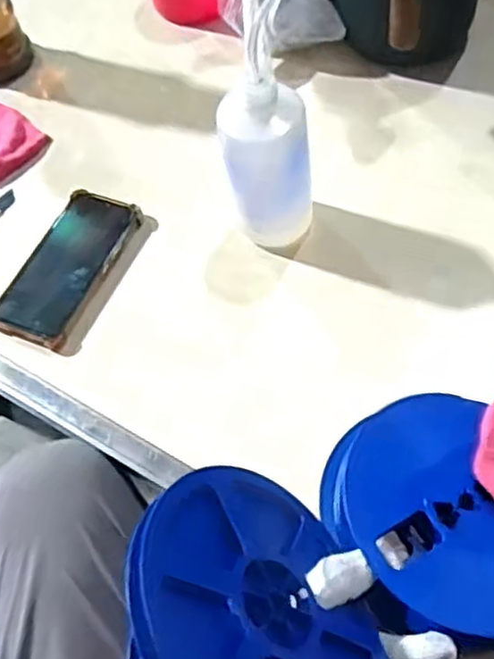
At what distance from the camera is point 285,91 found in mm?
539

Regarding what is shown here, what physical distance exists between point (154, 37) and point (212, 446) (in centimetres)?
50.7

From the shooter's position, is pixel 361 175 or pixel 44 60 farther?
pixel 44 60

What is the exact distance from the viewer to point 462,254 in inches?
23.73

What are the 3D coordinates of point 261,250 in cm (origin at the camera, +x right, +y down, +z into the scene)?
(1.4, -7.3, 64.3)

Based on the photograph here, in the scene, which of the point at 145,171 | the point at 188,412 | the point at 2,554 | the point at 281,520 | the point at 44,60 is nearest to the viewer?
the point at 281,520

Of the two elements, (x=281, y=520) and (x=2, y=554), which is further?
(x=2, y=554)

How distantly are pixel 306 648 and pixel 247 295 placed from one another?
0.33m

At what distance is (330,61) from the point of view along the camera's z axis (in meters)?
0.77

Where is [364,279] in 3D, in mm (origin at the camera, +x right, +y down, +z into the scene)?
(107, -46, 627)

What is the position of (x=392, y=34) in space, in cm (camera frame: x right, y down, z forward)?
(13.5, -27.2, 64.0)

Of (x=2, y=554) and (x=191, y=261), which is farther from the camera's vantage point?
(x=191, y=261)

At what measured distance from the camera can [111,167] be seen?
0.74 metres

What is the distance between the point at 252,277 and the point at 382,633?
12.80 inches

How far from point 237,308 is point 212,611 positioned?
1.007 feet

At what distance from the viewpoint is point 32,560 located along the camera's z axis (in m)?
0.51

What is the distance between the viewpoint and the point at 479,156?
2.190ft

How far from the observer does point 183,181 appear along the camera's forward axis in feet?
2.38

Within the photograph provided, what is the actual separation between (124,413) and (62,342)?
0.10m

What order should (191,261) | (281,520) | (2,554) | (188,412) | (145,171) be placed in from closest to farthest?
(281,520) < (2,554) < (188,412) < (191,261) < (145,171)

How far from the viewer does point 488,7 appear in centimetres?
78.2

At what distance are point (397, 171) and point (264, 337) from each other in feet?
0.70

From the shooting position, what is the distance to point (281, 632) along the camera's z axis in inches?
14.45
